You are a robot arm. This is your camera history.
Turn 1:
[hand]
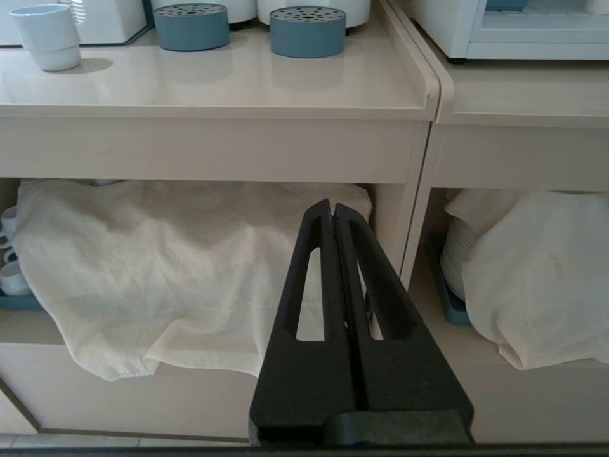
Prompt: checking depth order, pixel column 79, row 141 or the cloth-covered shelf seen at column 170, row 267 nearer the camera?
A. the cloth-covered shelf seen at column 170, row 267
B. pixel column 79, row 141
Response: B

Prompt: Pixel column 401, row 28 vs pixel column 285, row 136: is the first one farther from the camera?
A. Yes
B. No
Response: A

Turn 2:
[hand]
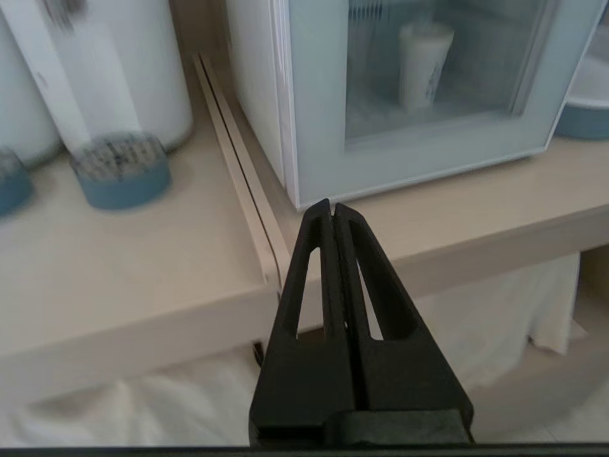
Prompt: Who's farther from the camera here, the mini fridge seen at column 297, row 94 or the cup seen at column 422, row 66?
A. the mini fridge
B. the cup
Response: B

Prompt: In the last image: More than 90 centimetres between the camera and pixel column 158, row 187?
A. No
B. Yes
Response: A

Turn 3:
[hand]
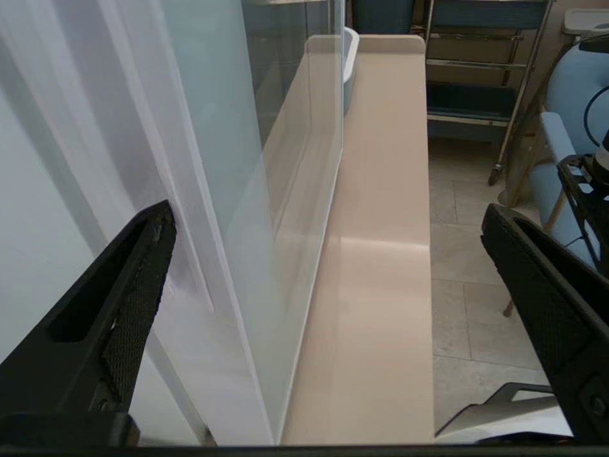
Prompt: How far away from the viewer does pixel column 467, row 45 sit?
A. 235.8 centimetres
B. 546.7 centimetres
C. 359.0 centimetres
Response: A

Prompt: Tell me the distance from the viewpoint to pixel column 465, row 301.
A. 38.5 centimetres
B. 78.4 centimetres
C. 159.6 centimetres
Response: C

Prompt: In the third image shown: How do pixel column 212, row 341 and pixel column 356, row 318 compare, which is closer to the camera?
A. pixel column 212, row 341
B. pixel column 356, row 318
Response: A

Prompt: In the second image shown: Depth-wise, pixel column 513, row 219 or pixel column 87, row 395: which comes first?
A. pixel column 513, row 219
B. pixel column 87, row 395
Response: A

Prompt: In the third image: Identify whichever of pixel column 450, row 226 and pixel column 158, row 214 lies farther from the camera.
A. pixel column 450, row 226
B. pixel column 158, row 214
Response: A

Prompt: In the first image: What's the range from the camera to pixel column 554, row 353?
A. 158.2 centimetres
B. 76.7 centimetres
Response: B

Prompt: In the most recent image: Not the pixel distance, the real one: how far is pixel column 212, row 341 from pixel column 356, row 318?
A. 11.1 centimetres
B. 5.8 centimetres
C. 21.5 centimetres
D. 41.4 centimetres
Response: C

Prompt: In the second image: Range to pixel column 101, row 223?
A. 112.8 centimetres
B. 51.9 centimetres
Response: B

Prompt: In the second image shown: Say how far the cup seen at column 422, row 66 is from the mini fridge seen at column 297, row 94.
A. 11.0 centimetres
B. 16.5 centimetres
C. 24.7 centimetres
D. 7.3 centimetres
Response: C

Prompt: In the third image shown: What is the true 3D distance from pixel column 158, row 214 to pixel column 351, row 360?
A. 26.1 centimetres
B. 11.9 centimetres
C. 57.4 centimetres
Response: A

